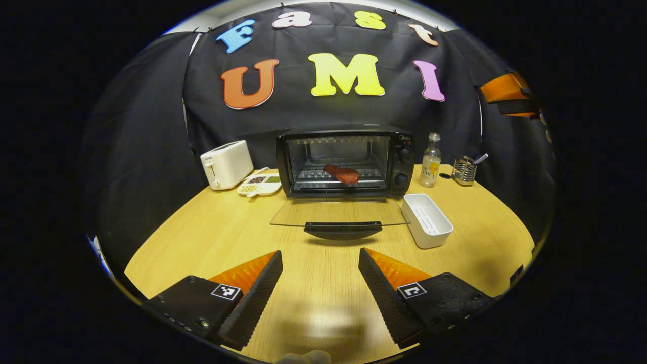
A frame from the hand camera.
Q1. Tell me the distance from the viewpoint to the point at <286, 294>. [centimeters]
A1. That's 17.6 centimeters.

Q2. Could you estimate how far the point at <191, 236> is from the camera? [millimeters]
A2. Roughly 276 millimeters from the viewpoint.

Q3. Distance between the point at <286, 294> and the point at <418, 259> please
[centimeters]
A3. ~21.8 centimeters

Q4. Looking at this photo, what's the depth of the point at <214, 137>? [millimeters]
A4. The depth is 628 millimeters.

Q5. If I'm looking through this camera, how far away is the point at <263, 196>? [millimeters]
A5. The point at <263, 196> sits about 452 millimeters away.

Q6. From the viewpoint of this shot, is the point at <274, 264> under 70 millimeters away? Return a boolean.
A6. False

